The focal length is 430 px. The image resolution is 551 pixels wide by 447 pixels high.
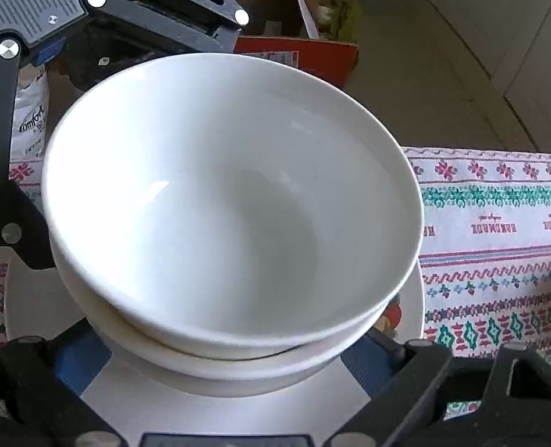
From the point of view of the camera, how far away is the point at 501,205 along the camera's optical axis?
0.278m

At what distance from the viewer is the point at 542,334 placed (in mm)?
230

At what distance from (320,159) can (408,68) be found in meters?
1.321

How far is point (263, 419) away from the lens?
0.156m

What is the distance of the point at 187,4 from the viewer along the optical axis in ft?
0.537

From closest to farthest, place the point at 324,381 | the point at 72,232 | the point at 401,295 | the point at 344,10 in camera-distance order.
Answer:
the point at 72,232 < the point at 324,381 < the point at 401,295 < the point at 344,10

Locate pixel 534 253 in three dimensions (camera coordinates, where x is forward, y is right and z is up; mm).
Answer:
(263, 182, -21)

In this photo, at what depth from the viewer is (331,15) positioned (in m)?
1.080

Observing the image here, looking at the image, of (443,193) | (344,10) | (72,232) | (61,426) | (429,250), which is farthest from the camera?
(344,10)

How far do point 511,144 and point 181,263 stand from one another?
49.81 inches

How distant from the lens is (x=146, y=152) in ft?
0.435

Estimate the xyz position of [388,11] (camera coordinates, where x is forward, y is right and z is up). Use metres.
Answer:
(1.497, 0.455, 0.810)

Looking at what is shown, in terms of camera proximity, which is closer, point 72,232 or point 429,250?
point 72,232

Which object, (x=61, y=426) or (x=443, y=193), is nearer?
(x=61, y=426)

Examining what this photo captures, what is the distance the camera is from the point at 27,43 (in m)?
0.120

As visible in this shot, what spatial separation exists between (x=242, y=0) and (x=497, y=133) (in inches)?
33.02

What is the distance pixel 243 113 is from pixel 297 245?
48 mm

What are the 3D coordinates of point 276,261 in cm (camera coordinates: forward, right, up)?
(13.9, 0.0, -1.2)

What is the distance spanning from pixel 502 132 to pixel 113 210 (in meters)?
1.305

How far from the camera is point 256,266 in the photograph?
13.7cm

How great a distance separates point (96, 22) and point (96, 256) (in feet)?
0.309

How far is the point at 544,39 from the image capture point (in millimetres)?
909

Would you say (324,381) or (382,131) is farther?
(324,381)
